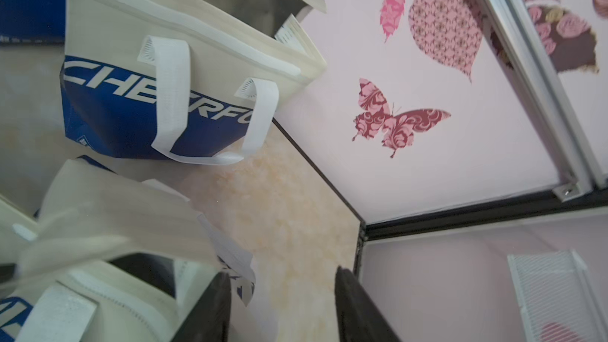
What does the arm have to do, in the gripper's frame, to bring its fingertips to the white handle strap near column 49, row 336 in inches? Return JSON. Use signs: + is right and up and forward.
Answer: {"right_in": -5.1, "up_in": -2.5, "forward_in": 0.6}
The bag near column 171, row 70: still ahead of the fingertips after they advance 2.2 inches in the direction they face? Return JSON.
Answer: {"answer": true}
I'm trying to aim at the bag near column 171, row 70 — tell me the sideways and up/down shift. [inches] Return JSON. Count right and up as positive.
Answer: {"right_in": -3.4, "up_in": 1.9}
